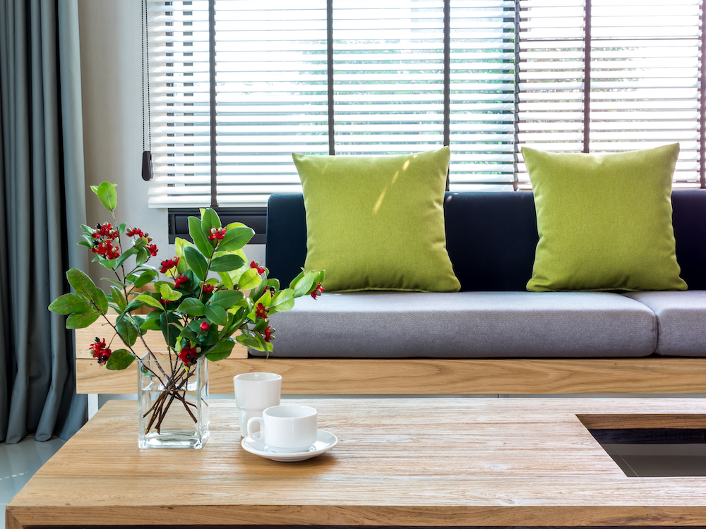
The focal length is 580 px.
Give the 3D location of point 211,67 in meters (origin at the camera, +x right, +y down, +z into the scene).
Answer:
(-0.69, -0.97, 2.84)

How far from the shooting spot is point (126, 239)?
9.43 feet

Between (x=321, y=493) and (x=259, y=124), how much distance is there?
2386mm

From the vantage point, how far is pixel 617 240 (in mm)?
2227

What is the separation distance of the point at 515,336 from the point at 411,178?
31.0 inches

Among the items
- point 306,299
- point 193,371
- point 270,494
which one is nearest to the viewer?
point 270,494

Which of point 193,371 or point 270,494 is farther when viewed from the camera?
point 193,371

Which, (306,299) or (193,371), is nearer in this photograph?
(193,371)

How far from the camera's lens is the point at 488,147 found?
9.39 ft

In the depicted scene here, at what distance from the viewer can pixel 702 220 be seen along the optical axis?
2479mm

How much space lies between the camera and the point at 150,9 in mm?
2789

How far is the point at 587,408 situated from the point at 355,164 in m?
1.47

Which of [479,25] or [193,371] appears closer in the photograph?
[193,371]

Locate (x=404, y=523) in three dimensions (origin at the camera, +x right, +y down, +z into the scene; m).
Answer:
(0.06, 0.32, 0.72)

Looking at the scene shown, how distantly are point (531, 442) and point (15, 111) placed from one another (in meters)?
2.46

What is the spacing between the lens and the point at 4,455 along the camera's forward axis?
2219 millimetres

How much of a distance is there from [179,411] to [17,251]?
75.7 inches

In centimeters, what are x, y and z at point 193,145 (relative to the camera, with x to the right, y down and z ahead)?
(-80, -59, 289)

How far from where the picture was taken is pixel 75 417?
96.9 inches

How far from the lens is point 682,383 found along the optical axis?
73.6 inches

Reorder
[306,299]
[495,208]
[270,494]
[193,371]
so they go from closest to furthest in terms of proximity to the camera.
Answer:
[270,494] < [193,371] < [306,299] < [495,208]

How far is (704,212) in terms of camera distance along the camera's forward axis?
2.48 metres

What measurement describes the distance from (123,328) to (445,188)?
218 cm
